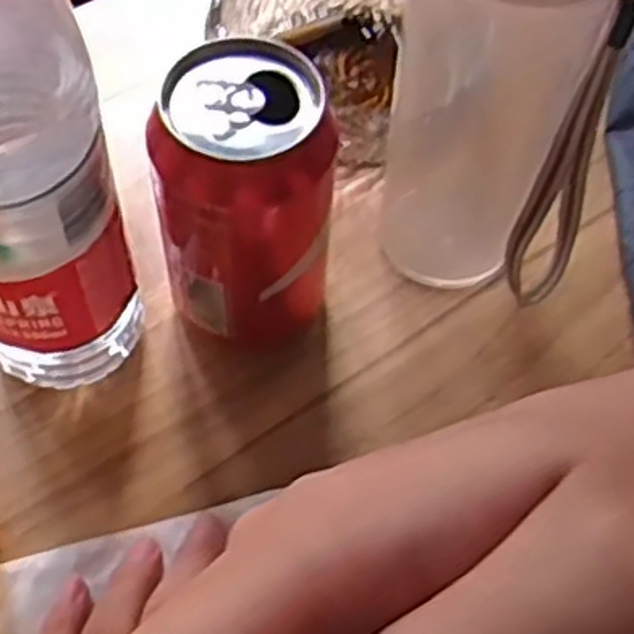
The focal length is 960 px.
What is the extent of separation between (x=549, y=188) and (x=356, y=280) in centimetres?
10.7

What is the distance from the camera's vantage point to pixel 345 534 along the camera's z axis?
13.1 cm

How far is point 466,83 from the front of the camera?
0.411 m

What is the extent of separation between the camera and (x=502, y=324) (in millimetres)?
402

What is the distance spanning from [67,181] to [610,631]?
0.698 ft

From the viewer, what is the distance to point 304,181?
1.062ft

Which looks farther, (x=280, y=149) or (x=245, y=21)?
(x=245, y=21)

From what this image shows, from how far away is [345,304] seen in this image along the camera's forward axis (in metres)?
0.409

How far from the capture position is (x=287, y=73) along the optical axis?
1.049 feet

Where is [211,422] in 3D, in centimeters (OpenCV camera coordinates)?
(-4.2, 4.2, 37.8)

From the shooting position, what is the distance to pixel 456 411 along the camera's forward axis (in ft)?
1.258

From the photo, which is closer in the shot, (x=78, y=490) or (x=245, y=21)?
(x=78, y=490)

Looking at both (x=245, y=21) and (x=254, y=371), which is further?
(x=245, y=21)

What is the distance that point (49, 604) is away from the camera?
331mm

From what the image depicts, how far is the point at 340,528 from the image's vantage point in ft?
0.433

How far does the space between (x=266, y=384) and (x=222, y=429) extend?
0.026 m

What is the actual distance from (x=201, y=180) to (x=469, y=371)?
0.143 metres

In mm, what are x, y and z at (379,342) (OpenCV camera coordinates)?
(26, 11, 399)

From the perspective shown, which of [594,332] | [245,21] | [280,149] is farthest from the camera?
[245,21]

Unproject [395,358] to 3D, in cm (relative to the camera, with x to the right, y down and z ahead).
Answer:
(3.2, 1.7, 39.4)

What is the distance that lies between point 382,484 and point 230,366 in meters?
0.256

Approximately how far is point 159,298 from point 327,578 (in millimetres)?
287

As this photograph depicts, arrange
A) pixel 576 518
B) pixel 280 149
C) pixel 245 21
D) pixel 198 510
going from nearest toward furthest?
1. pixel 576 518
2. pixel 280 149
3. pixel 198 510
4. pixel 245 21
